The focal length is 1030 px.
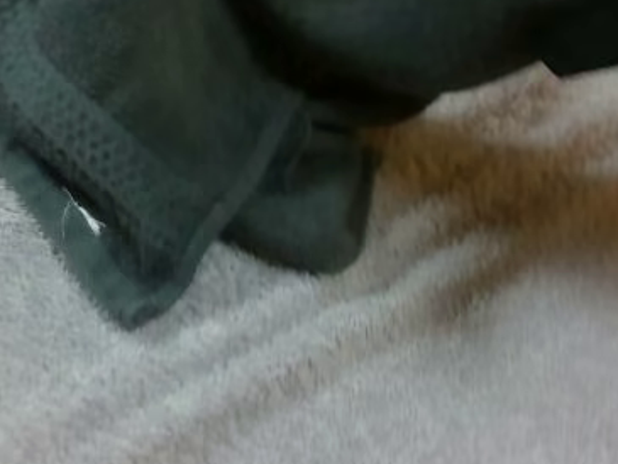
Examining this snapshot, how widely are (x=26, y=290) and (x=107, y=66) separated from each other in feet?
0.29

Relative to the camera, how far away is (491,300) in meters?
0.43

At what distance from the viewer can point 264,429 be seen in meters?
0.37

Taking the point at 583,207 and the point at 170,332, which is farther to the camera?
the point at 583,207

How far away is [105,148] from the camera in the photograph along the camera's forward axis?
388 millimetres

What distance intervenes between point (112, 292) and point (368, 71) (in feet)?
0.42

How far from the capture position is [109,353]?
372mm

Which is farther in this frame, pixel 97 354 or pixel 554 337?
pixel 554 337

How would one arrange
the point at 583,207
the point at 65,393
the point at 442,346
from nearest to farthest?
the point at 65,393
the point at 442,346
the point at 583,207

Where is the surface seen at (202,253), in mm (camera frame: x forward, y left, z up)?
(395, 41, -8)

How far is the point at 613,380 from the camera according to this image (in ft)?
1.38

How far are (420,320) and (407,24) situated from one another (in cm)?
11.7

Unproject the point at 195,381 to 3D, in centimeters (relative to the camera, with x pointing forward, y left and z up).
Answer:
(37.4, 4.1, -5.5)

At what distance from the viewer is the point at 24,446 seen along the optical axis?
0.35 metres

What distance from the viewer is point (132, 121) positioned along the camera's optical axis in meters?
0.39

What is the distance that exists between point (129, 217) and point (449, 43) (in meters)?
0.13

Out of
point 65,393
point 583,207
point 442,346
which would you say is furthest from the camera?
point 583,207

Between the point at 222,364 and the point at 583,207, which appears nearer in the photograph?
the point at 222,364

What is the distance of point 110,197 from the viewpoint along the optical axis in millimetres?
386

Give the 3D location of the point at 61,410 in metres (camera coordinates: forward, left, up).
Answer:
(0.356, 0.085, -0.062)

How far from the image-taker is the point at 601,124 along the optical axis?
0.51 meters

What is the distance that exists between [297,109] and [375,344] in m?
0.10

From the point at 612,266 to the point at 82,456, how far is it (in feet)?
0.80
